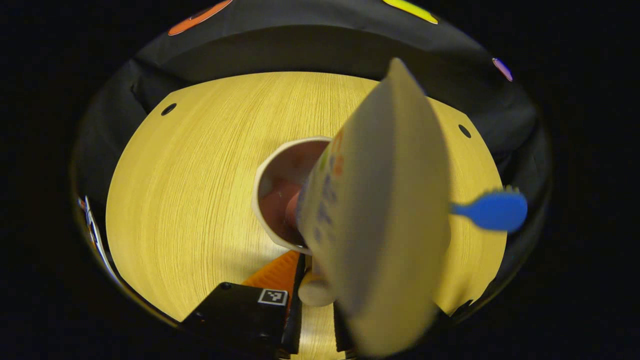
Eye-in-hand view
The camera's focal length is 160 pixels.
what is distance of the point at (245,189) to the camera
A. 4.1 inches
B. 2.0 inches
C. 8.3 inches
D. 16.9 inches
C
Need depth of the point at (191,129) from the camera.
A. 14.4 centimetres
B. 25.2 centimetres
B
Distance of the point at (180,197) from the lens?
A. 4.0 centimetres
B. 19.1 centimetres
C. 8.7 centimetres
B
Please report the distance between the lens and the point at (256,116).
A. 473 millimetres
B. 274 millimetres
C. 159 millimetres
B
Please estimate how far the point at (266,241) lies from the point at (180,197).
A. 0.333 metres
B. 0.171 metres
B
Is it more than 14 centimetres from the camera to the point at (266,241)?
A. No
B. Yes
B
